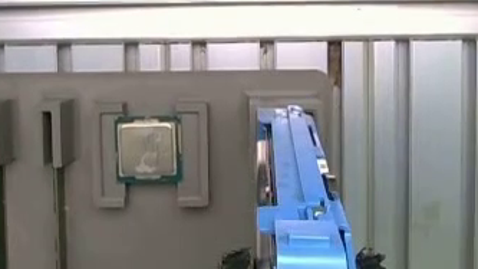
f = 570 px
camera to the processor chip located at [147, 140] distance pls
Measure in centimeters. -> 31.6 cm.
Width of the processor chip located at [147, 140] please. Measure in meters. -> 0.034 m.
